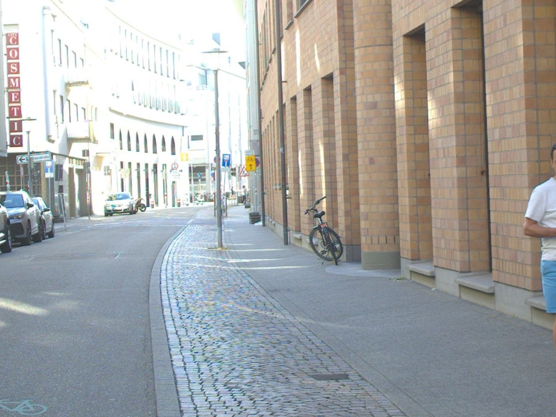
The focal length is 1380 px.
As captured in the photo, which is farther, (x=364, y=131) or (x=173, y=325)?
(x=364, y=131)

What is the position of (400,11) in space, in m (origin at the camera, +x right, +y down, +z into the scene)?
(1.94, -3.09, 21.86)

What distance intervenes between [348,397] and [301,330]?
174 inches

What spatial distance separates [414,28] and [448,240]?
345 cm

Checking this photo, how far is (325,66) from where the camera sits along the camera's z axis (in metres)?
27.8

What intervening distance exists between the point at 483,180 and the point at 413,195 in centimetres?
342

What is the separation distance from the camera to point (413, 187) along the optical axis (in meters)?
19.9

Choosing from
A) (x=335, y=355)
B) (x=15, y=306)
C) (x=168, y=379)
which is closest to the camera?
(x=168, y=379)

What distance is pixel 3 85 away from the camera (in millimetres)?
55904

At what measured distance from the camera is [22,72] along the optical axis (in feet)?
187

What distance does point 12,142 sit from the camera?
187ft

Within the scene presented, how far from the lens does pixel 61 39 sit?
227ft

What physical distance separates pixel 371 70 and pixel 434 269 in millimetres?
4733

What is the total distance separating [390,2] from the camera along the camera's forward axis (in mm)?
21876

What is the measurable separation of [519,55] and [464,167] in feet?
9.13

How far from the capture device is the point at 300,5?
32.7m

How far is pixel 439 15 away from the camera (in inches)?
694

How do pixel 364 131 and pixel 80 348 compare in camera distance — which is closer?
pixel 80 348

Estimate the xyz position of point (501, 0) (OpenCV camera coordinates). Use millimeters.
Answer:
(2361, -2181, 14613)

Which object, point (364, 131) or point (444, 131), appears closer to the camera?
point (444, 131)

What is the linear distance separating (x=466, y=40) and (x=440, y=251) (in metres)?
3.97

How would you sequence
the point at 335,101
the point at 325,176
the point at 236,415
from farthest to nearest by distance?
the point at 325,176 → the point at 335,101 → the point at 236,415

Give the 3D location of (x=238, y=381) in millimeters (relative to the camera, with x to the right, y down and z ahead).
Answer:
(-314, 1366, 11013)
